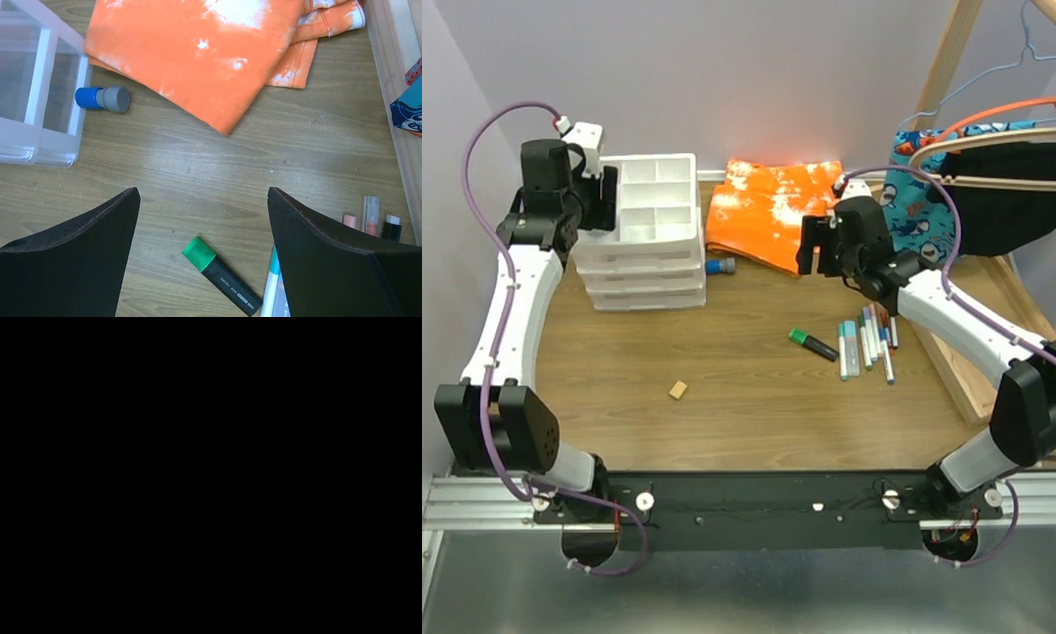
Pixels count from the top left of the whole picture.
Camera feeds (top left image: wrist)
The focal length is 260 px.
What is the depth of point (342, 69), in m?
0.301
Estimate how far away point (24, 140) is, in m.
0.270
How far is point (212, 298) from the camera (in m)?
0.305
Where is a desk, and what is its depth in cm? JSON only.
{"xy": [198, 166], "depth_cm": 32.2}
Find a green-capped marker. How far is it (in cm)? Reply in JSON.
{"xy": [221, 273], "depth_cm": 29.0}
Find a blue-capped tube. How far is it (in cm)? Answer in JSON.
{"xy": [102, 98], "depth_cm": 32.2}
